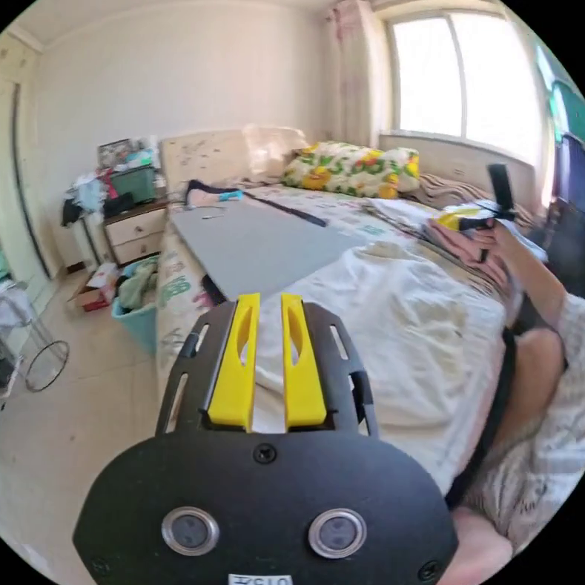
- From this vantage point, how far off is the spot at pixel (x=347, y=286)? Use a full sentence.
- The estimated depth of the spot at pixel (x=347, y=286) from the camera is 45.0 cm.
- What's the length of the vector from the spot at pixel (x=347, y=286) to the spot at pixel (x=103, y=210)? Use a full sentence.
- The spot at pixel (x=347, y=286) and the spot at pixel (x=103, y=210) are 210.2 cm apart.
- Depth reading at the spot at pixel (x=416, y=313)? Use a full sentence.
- Seen from the camera, the spot at pixel (x=416, y=313) lies at a depth of 38.8 cm.
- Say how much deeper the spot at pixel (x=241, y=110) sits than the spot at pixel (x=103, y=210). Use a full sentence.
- The distance from the camera to the spot at pixel (x=241, y=110) exceeds that to the spot at pixel (x=103, y=210) by 54.3 cm.
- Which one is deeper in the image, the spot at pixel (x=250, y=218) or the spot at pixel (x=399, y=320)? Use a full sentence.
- Between the spot at pixel (x=399, y=320) and the spot at pixel (x=250, y=218), the object deeper in the scene is the spot at pixel (x=250, y=218).
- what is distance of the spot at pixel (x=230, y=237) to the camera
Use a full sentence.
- Looking through the camera, the spot at pixel (x=230, y=237) is about 75.6 cm away.
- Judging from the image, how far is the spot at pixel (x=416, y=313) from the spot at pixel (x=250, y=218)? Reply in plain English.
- Straight-line distance, the spot at pixel (x=416, y=313) to the spot at pixel (x=250, y=218): 84.6 cm.
